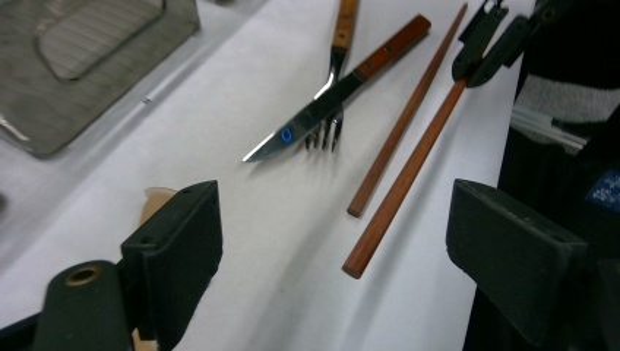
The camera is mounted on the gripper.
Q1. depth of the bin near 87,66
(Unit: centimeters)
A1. 17.4

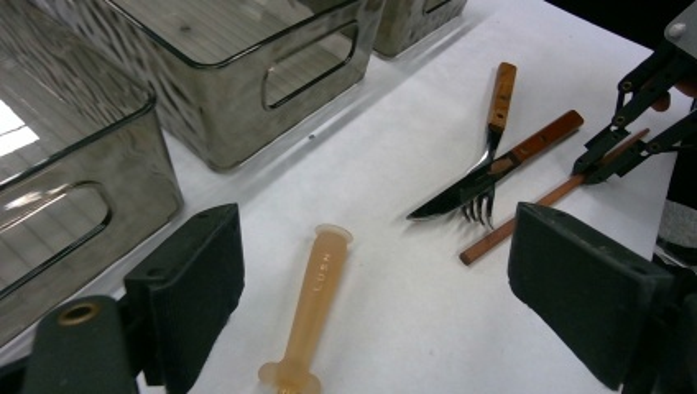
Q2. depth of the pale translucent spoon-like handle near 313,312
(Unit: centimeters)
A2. 16.9

